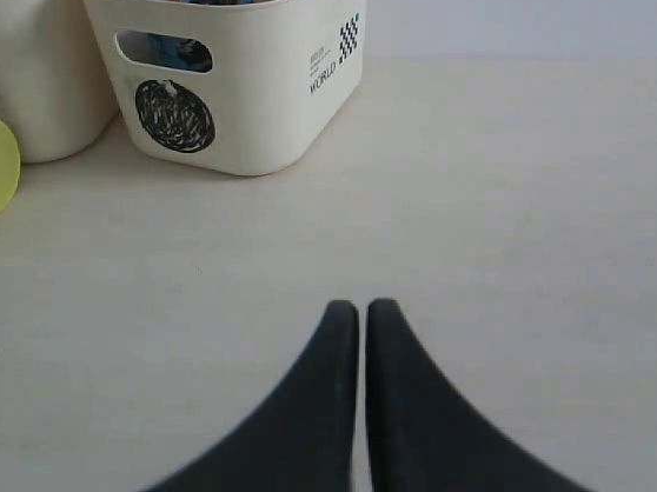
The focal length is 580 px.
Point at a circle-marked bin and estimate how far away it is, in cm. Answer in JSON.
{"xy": [245, 118], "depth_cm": 42.9}
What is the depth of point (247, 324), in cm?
34.5
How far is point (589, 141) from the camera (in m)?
0.52
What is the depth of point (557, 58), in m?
0.66
